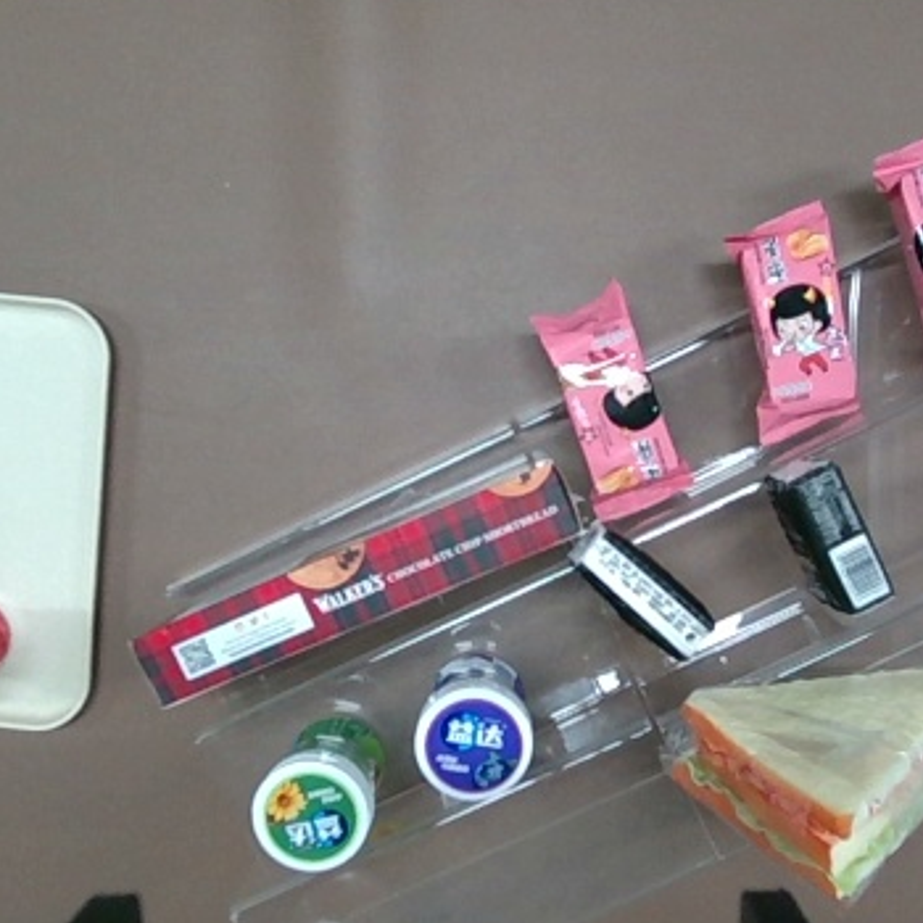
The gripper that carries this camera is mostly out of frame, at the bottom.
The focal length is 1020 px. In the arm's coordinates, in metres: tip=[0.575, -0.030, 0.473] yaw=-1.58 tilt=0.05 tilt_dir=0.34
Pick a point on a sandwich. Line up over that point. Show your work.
Sandwich: pixel (839, 768)
Going straight down, the gripper lands at: (516, 576)
Error right in the picture: about 0.134 m
Error up in the picture: about -0.057 m
Picture right, in the arm's axes = (cos(yaw), sin(yaw)) = (cos(-1.58), sin(-1.58)) = (-0.009, -1.000)
Picture up, in the arm's axes = (-sin(yaw), cos(yaw)) = (1.000, -0.009)
Move = error right * picture right + error up * picture up = 0.134 * (-0.009, -1.000) + (-0.057) * (1.000, -0.009) = (-0.058, -0.133) m
Goal = tip + move = (0.575, -0.030) + (-0.058, -0.133) = (0.517, -0.163) m
Distance to move = sqrt((-0.058)^2 + (-0.133)^2) = 0.145 m
Lined up already (within 0.02 m)? 0.145 >= 0.02, so no
